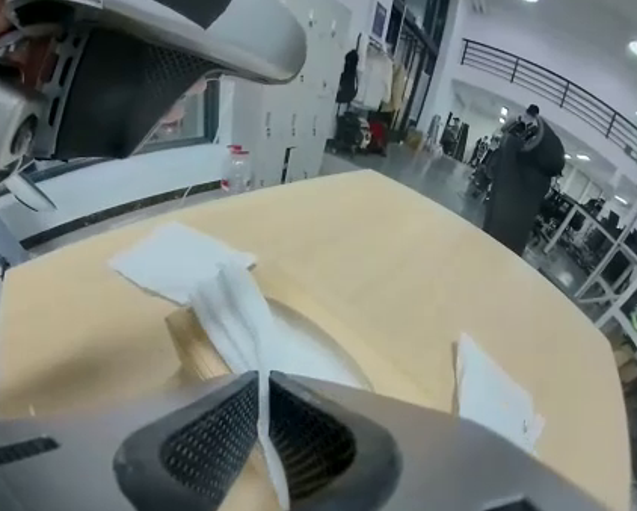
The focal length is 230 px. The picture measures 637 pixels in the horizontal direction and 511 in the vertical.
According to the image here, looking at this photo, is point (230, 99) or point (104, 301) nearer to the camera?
point (104, 301)

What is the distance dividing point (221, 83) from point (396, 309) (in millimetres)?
2220

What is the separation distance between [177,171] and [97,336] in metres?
1.97

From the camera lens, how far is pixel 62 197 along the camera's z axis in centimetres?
100.2

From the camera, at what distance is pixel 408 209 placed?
0.61 meters

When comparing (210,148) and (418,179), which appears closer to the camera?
(210,148)

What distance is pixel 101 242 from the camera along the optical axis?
0.25 metres

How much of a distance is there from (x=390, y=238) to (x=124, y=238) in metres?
0.48

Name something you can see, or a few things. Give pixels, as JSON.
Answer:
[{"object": "tissue", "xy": [228, 309]}, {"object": "box", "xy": [186, 328]}]

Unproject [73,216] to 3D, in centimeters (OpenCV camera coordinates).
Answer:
(-180.6, -31.5, 109.1)

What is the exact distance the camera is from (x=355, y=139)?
2.75m

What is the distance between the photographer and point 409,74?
4003 millimetres

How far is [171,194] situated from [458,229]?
1.99 meters

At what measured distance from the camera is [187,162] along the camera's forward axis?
1722mm

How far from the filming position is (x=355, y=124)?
2650 mm

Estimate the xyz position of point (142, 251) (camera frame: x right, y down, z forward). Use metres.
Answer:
(-0.249, -0.007, 0.265)

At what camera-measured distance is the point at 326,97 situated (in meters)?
1.86

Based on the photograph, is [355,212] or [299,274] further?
[355,212]
